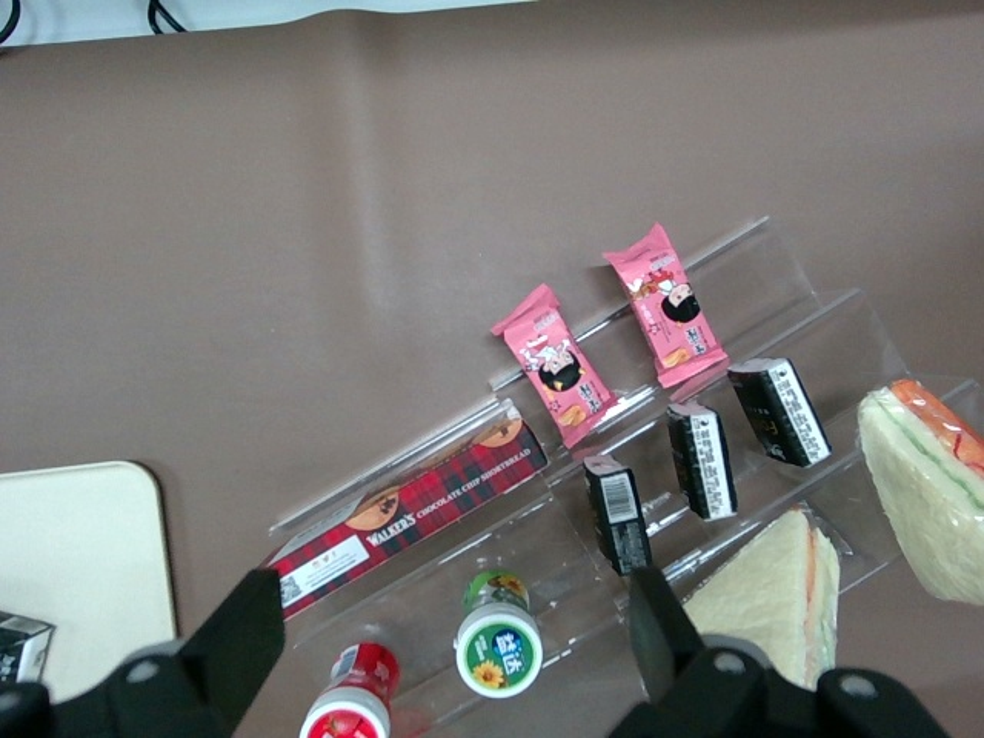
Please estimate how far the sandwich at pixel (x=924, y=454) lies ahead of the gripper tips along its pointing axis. 19.9cm
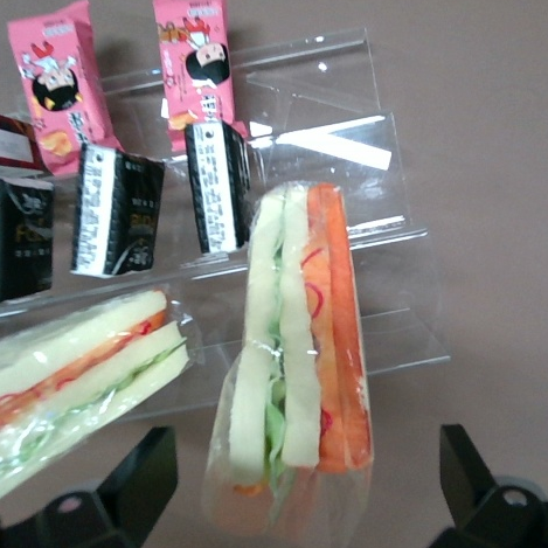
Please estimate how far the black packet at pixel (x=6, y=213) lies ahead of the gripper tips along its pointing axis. 11.1cm
